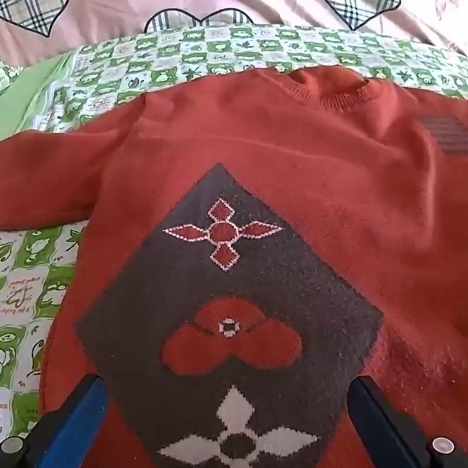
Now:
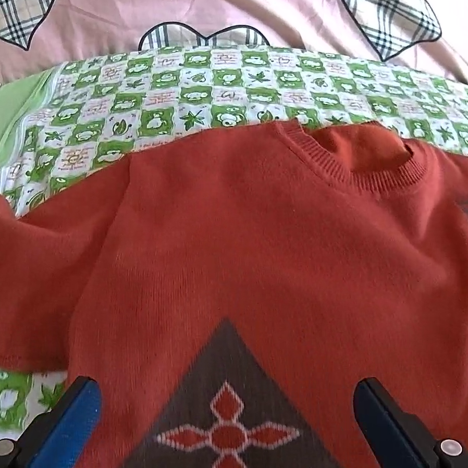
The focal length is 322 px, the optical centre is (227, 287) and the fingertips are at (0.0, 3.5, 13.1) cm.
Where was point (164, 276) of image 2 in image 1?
[172, 150]
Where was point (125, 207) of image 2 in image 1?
[142, 119]
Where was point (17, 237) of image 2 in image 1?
[56, 144]
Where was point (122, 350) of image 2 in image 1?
[138, 188]
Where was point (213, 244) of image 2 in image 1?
[210, 132]
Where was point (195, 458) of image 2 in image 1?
[195, 249]
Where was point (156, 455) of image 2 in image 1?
[162, 245]
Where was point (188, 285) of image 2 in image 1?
[190, 151]
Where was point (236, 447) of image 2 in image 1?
[230, 239]
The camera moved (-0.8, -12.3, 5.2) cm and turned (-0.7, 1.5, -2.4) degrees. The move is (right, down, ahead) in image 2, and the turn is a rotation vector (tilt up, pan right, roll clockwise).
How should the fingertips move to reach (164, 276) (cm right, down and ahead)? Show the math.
In image 1: (172, 150)
Lens distortion: too large to triangulate
Depth by eye ~ 20.4 cm
Right of the camera = (x - centre x) * depth / focal length = (164 - 227) * 20.4 / 322 = -4.0 cm
Down from the camera = (y - centre y) * depth / focal length = (276 - 287) * 20.4 / 322 = -0.7 cm
From the fingertips = (right, down, depth) - fingertips = (-4.0, -0.7, 20.4) - (0.0, 3.5, 13.1) = (-4.0, -4.2, 7.3) cm
Between the fingers? no
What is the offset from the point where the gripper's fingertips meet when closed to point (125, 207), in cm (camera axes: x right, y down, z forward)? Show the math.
In image 1: (142, 119)
Lens distortion: too large to triangulate
Depth by eye ~ 24.2 cm
Right of the camera ~ -8.2 cm
Down from the camera ~ -6.4 cm
From the fingertips = (right, down, depth) - fingertips = (-8.2, -6.4, 24.2) - (0.0, 3.5, 13.1) = (-8.2, -9.9, 11.1) cm
Between the fingers? no
